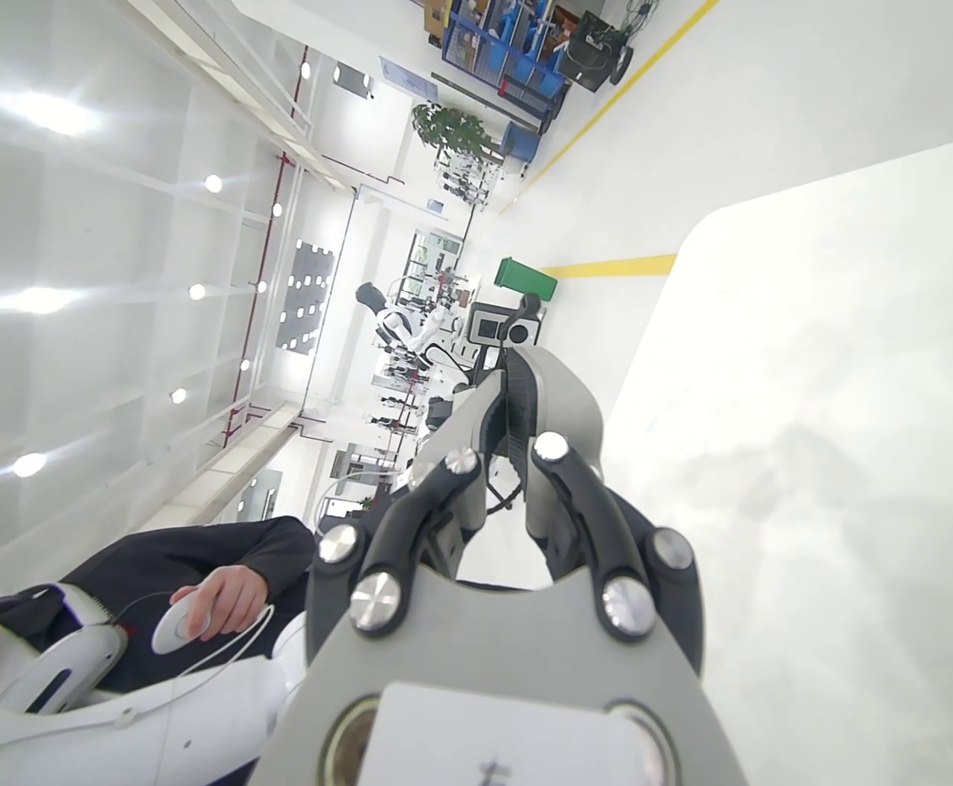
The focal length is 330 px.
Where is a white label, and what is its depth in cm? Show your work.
Position in the image: (432, 735)
Edges: (371, 734), (638, 734)
Apparent size = 638 - 371 = 267 px
Actual size: about 3.5 cm
Depth = focal length * actual size / apparent size = 330 * 3.5 / 267 = 4.3 cm
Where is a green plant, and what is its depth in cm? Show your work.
Position in the image: (441, 126)
Edges: (412, 120), (489, 138)
Apparent size = sqrt((489 - 412)^2 + (138 - 120)^2) = 79 px
Actual size: about 122.0 cm
Depth = focal length * actual size / apparent size = 330 * 122.0 / 79 = 509.6 cm
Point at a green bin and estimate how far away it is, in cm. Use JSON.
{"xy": [517, 277], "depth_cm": 265.0}
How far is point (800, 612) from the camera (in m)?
0.242
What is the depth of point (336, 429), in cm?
729.0
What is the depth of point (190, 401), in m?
5.541
